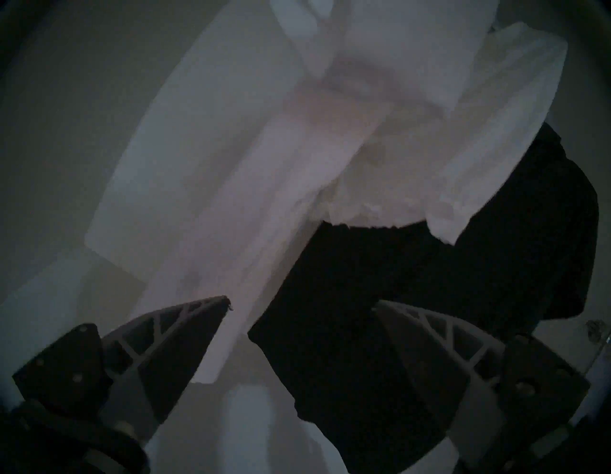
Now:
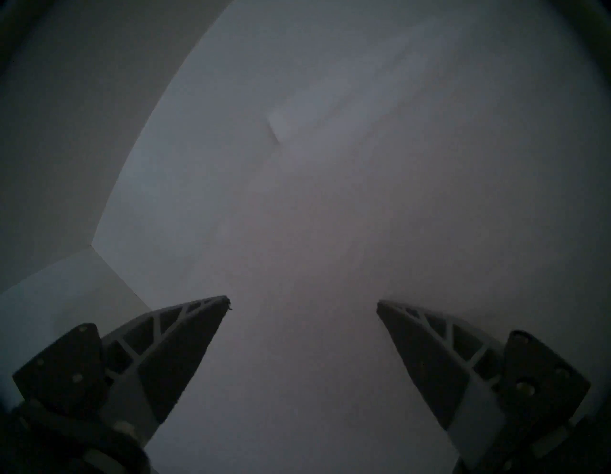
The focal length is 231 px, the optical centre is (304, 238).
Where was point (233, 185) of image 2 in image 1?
[199, 172]
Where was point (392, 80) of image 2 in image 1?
[283, 98]
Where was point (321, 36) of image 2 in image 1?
[240, 77]
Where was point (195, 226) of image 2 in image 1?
[174, 206]
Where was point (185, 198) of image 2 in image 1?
[165, 187]
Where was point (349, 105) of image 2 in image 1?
[262, 114]
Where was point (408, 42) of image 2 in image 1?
[288, 74]
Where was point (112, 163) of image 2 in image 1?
[105, 171]
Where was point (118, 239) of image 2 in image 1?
[107, 235]
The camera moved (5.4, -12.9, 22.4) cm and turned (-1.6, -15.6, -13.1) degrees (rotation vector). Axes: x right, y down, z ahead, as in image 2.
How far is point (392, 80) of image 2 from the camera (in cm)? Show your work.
Match in image 1: (283, 98)
Lens distortion: too large to triangulate
Depth ~ 26.7 cm
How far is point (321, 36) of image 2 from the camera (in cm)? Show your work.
Match in image 1: (240, 77)
Lens distortion: too large to triangulate
Depth ~ 26.3 cm
